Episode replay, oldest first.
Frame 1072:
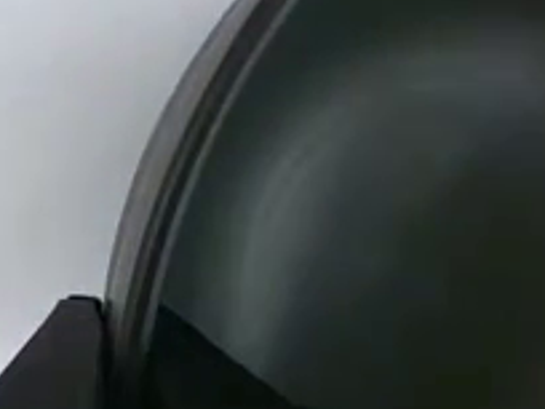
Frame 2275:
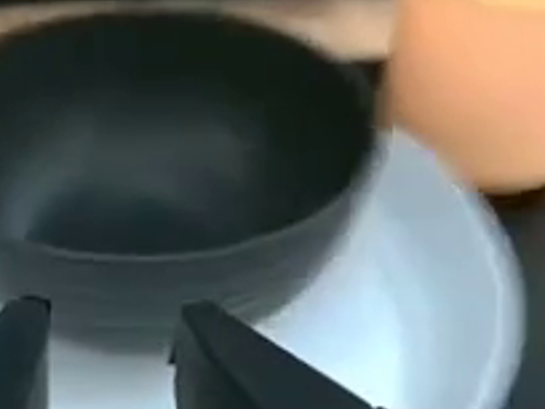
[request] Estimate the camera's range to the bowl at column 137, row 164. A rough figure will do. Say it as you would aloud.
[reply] thirty-three centimetres
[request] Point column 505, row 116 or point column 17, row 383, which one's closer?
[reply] point column 17, row 383
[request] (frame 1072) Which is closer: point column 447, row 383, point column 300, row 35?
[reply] point column 300, row 35
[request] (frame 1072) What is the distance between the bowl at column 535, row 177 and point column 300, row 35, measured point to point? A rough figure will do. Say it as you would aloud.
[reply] five centimetres
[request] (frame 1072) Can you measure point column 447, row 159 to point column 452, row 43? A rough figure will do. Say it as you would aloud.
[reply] two centimetres
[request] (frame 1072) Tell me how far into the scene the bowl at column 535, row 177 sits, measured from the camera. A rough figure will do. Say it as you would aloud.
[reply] fifteen centimetres
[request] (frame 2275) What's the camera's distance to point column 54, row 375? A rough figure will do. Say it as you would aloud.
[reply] twenty-eight centimetres
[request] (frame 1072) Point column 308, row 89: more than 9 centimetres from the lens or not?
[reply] yes
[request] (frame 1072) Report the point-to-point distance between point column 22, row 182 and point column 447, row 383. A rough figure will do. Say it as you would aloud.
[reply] nine centimetres
